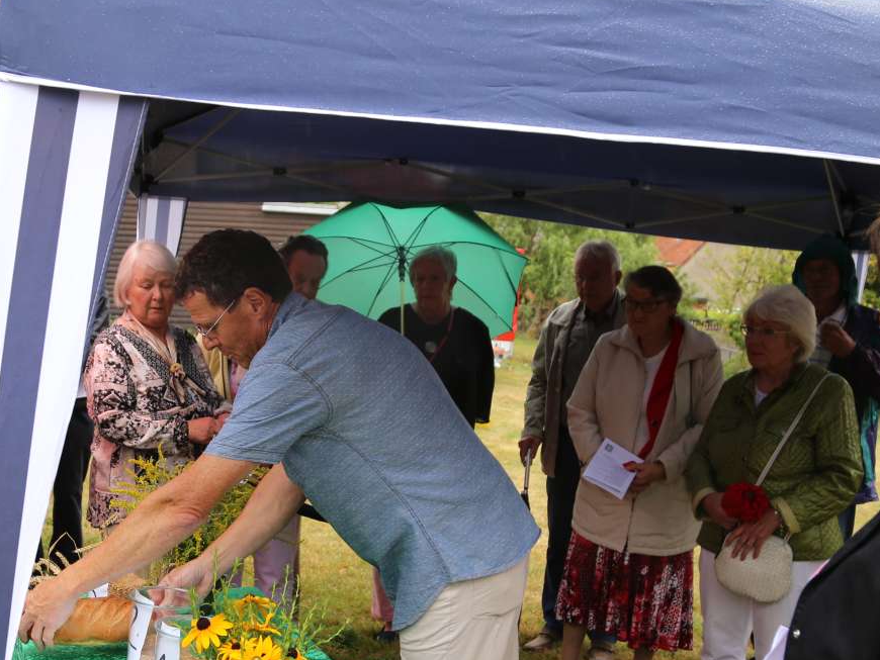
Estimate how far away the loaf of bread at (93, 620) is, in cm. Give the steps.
Edges: (55, 633), (129, 632)
Physical size: about 15.9 cm
Size in pixels = sqrt((129 - 55)^2 + (633 - 632)^2) = 74 px
Focal length: about 1140 px
Distance from the camera = focal length * physical size / size in pixels = 1140 * 15.9 / 74 = 244.9 cm
